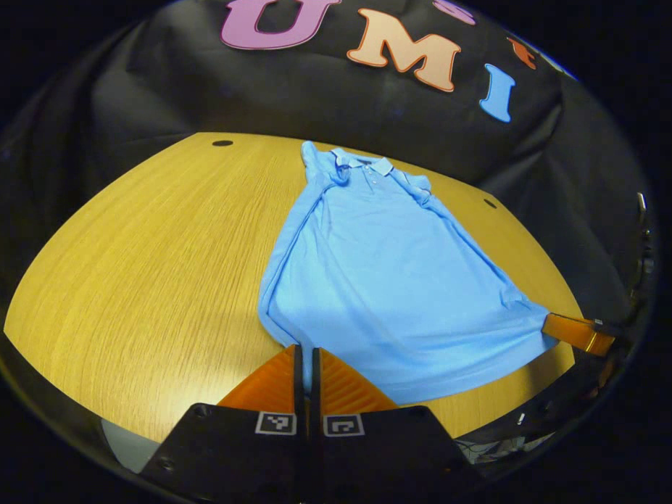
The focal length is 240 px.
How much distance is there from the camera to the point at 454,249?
31.7 centimetres

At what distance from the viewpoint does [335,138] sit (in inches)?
23.14

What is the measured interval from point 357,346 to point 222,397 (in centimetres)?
11.1

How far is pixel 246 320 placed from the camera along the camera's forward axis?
164mm

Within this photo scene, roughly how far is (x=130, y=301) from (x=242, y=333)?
0.363 ft

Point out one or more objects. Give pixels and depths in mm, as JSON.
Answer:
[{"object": "light blue polo shirt", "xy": [384, 276], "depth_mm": 240}, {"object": "wooden table", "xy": [138, 247], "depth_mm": 180}]

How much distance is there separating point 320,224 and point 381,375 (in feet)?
0.652

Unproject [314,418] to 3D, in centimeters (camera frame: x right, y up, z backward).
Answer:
(-0.6, -7.4, -6.8)

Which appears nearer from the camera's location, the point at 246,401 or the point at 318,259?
the point at 246,401

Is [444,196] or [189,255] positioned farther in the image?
[444,196]

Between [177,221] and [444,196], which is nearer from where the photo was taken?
[177,221]

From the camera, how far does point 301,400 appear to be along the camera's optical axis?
7.9 cm

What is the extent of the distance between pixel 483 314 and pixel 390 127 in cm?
59.1

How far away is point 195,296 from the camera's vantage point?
0.166 metres

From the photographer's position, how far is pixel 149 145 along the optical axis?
43.8cm

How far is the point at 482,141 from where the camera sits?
1.926ft

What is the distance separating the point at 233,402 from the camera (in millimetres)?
71

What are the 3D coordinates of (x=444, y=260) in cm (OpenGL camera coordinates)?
(14.9, -1.2, -29.1)
